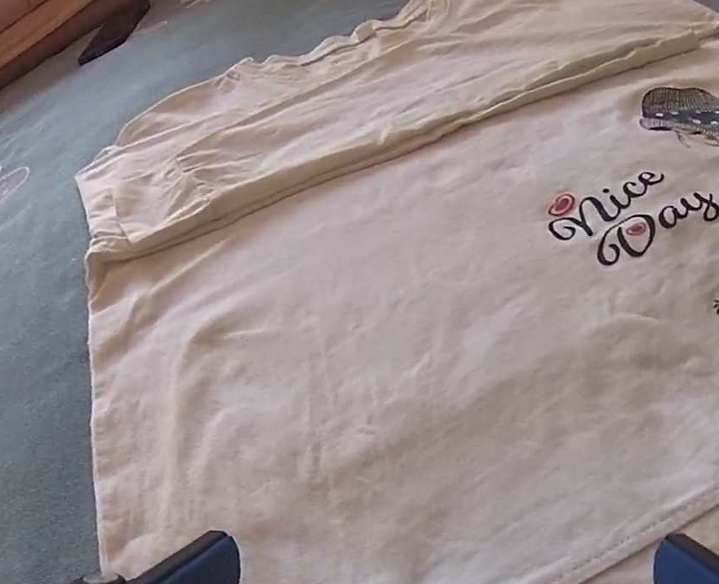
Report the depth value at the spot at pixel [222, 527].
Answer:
around 216 millimeters
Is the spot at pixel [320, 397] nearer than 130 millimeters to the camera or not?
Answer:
no
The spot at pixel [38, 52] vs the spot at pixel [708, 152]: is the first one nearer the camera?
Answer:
no
